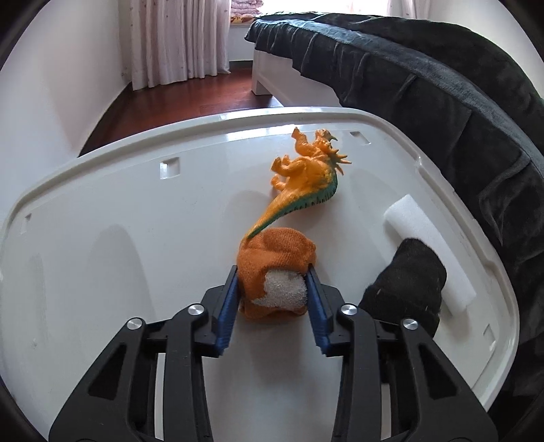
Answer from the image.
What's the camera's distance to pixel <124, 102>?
104.0 centimetres
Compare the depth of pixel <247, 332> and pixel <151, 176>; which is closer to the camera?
pixel <247, 332>
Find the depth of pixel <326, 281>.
13.1 centimetres
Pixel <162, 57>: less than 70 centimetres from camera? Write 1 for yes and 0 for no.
0
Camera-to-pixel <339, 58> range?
36.0 centimetres
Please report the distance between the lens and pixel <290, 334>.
11.0 centimetres
